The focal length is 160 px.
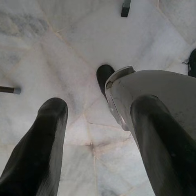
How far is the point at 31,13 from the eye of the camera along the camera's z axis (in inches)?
21.01

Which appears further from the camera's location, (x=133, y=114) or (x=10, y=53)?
(x=10, y=53)

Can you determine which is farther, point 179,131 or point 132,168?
point 132,168

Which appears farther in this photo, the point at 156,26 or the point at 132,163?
the point at 132,163

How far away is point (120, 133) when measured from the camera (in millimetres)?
630

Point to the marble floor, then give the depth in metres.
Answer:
[16,48], 0.560 metres

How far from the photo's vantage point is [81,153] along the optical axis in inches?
25.66

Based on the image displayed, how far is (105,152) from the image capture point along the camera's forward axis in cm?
64.9

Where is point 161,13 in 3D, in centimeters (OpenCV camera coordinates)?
(20.3, -27.3, 54.3)

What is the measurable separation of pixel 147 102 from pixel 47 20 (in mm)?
555

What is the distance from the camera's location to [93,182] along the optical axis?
68.1 cm

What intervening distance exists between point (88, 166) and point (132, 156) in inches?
7.20

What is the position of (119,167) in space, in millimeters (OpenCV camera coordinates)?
(88, 279, 663)

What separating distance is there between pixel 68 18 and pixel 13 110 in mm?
392

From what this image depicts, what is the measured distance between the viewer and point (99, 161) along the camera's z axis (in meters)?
0.658

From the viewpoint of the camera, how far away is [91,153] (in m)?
0.651

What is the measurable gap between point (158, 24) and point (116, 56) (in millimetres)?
168

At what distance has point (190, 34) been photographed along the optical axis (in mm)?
558
